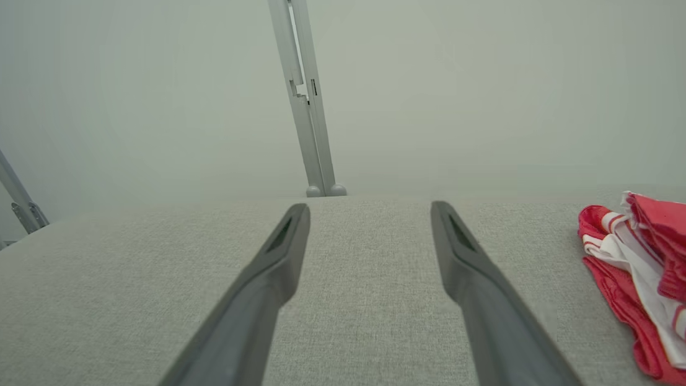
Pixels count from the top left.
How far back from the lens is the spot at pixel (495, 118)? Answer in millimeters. Roughly 637 millimeters.
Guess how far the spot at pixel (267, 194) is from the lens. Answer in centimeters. Roughly 84.7 centimeters.
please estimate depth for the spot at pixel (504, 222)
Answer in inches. Roughly 13.3 inches.
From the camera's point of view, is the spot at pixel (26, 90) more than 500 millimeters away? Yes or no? Yes.
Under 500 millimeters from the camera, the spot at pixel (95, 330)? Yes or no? Yes.
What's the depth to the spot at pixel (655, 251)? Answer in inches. Roughly 9.4 inches.
